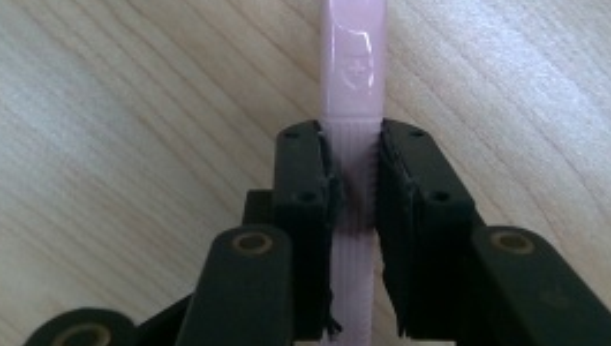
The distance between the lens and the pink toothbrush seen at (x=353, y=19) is 85 mm.
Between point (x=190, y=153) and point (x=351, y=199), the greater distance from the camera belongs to point (x=190, y=153).
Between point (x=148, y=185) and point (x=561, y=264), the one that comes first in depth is point (x=561, y=264).
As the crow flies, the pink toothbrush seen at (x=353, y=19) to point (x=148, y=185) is 71 mm.
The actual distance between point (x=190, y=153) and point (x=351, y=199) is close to 49 mm.
